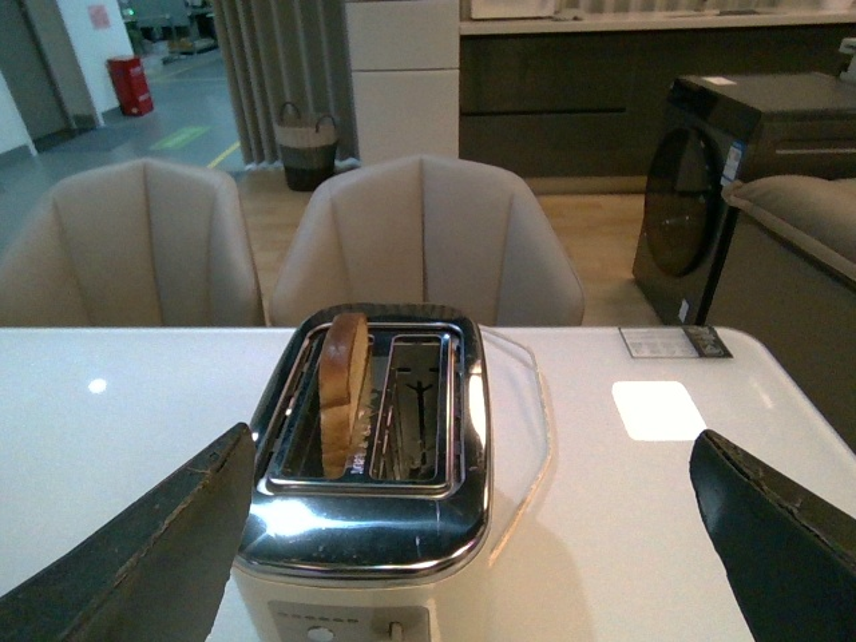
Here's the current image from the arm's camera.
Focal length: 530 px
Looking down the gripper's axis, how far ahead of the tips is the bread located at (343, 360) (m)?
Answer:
about 0.204 m
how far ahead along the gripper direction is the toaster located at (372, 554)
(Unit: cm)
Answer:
about 9.6 cm
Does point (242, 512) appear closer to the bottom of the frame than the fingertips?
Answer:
yes
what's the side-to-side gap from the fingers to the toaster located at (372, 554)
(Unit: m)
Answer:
0.036 m left
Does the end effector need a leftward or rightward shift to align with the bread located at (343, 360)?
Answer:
left
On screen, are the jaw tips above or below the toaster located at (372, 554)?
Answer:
above
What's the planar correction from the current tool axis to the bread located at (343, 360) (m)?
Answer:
0.062 m left and 0.116 m down
